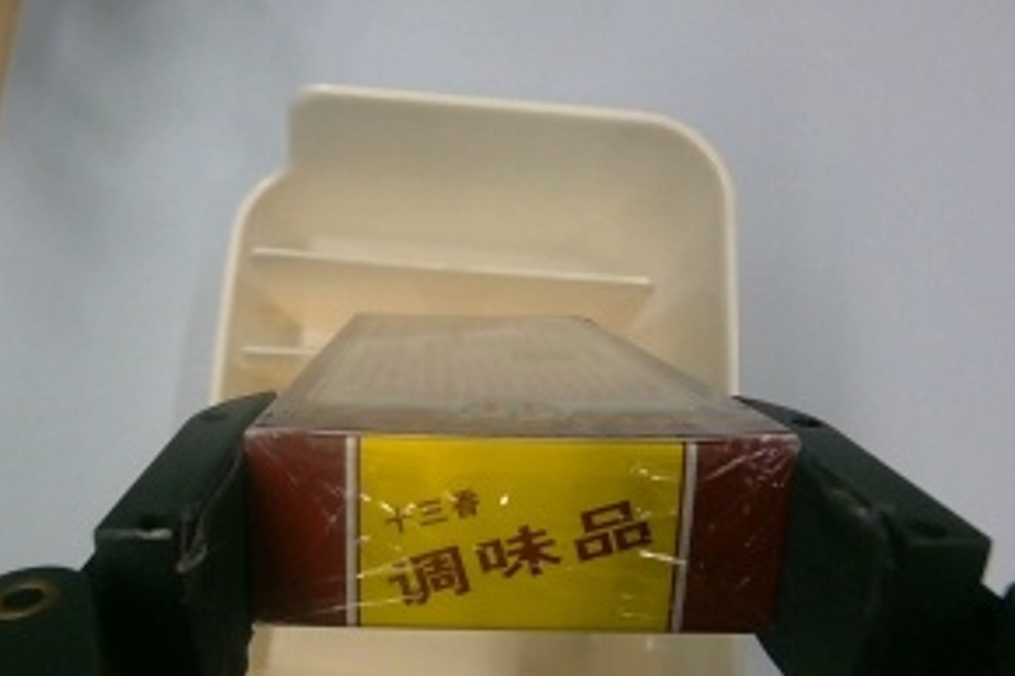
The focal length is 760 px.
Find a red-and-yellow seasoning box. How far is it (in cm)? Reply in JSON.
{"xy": [509, 478], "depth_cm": 7.1}
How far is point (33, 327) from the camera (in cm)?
28.4
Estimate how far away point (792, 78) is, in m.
0.323
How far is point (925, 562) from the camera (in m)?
0.061
